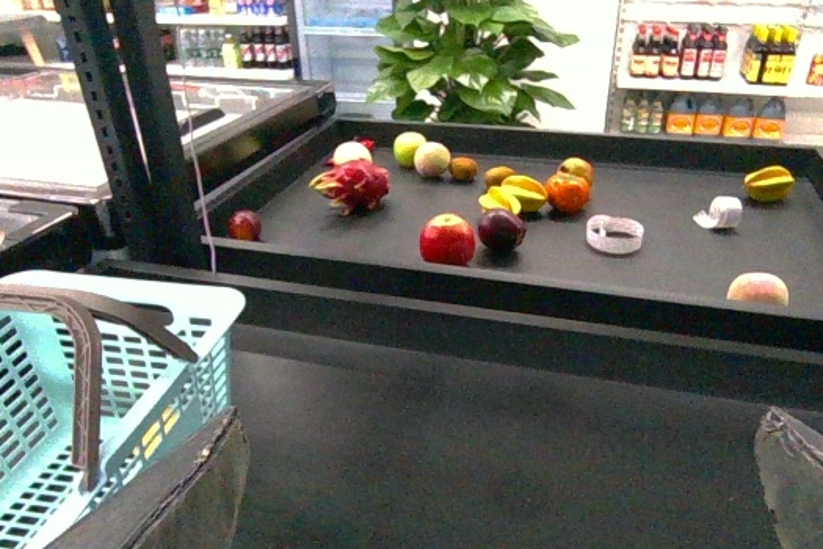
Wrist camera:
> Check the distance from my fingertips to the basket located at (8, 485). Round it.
6 centimetres
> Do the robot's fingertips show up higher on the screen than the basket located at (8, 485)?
yes
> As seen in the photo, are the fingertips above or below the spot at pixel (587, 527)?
above
